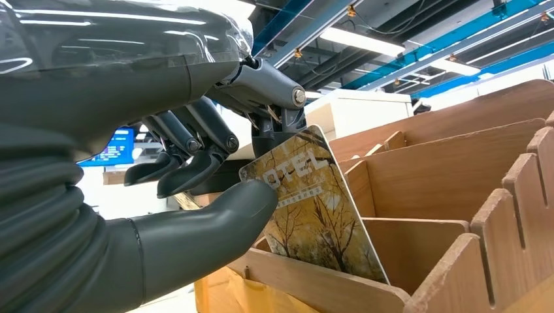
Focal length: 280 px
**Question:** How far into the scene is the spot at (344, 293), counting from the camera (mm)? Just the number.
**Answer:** 84

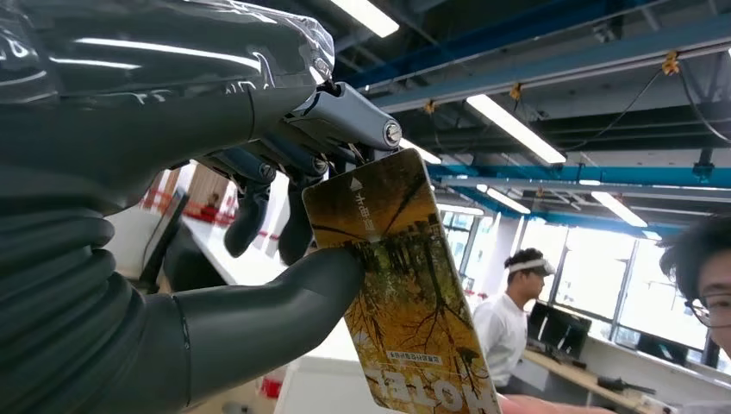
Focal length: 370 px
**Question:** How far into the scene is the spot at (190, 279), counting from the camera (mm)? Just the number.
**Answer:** 913

